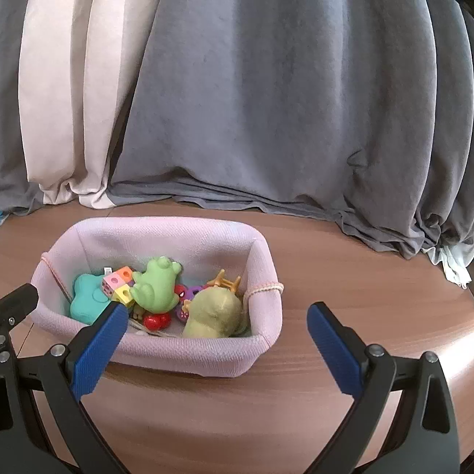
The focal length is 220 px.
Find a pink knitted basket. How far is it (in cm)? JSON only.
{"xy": [206, 245], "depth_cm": 23.9}
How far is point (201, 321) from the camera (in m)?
0.194
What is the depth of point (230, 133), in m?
0.409
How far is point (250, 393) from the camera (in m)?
0.200
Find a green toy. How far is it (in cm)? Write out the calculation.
Pixel: (152, 292)
Opposite edges: (134, 282), (174, 286)
Apparent size = √((174 - 134)² + (286 - 282)²) = 40 px
Real size ≈ 4.3 cm
Distance = focal length · real size / apparent size = 220 · 4.3 / 40 = 23.6 cm
